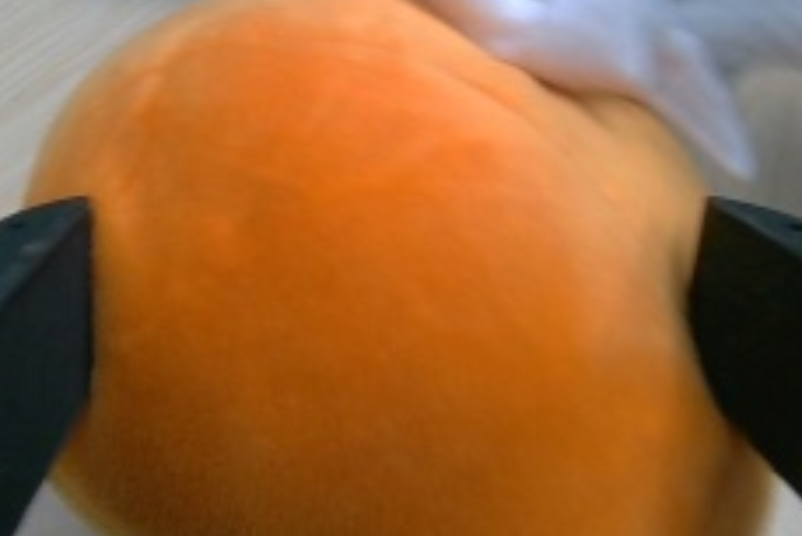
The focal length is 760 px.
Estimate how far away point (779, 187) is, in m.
0.245
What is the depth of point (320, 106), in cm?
9.1
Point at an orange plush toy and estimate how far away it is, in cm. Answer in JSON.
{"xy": [401, 425], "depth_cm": 8.4}
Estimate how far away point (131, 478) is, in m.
0.091
